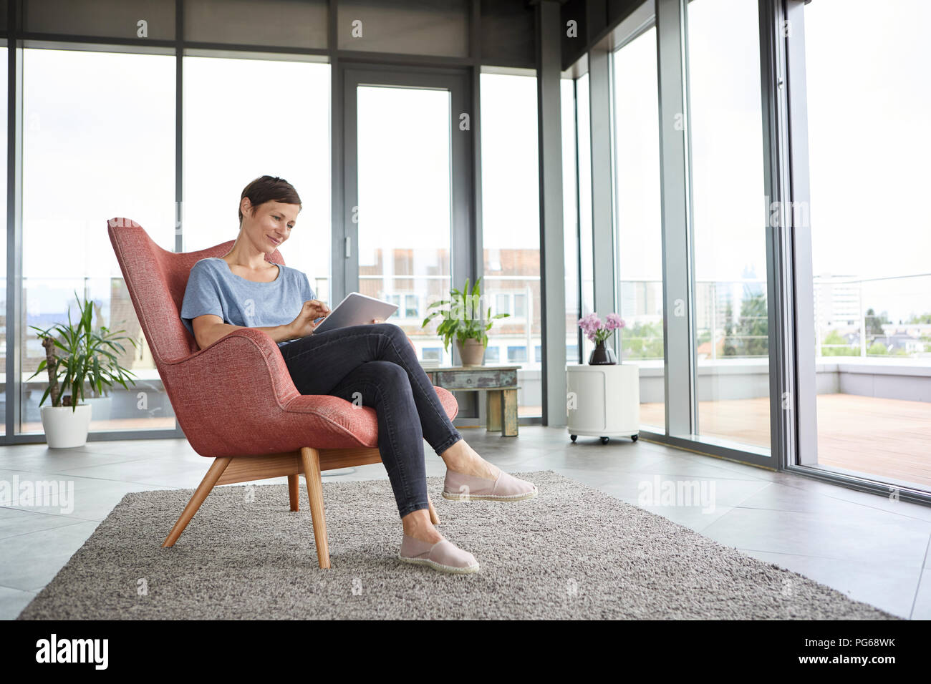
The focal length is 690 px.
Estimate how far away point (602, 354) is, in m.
3.895
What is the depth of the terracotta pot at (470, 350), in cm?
432.0
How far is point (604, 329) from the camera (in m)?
3.896
